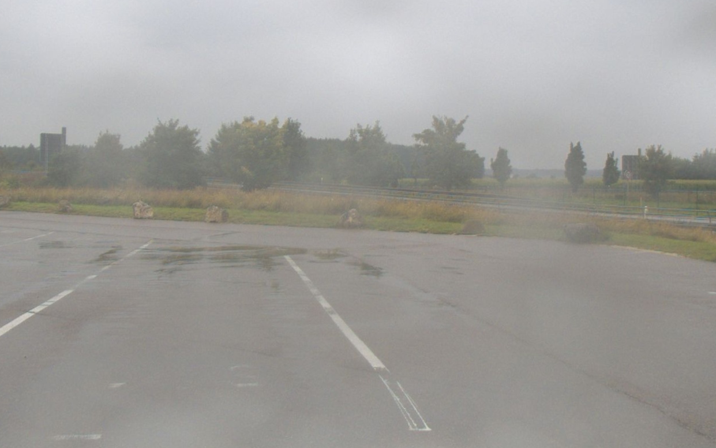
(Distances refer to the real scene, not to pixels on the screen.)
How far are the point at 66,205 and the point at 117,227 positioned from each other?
33.4 feet

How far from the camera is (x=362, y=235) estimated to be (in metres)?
28.3

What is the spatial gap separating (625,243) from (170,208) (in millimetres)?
22623

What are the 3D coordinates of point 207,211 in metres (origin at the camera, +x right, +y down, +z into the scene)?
(-6.20, -0.48, 38.32)

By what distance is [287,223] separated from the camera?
33814mm

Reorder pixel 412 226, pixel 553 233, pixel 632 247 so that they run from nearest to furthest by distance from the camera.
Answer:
pixel 632 247
pixel 553 233
pixel 412 226

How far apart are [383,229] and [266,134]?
4148 cm

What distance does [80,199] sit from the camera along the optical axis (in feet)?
151

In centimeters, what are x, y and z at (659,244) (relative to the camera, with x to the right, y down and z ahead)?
(719, 46, 2257)

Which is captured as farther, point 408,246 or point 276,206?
point 276,206

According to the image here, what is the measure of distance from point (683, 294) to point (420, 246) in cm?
1089

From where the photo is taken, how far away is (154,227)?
32955mm

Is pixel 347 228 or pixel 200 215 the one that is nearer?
pixel 347 228

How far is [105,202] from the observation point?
44508 mm

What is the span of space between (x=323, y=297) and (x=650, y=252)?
10.0 meters

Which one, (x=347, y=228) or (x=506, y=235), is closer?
(x=506, y=235)

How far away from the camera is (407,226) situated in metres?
30.9

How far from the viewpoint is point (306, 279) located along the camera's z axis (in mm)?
15406

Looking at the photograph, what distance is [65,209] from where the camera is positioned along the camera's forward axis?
41981mm

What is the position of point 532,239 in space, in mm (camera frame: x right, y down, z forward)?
(4754, 393, 25573)

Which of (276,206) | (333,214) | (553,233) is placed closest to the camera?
(553,233)

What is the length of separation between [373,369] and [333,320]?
2.99 metres

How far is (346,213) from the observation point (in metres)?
32.2
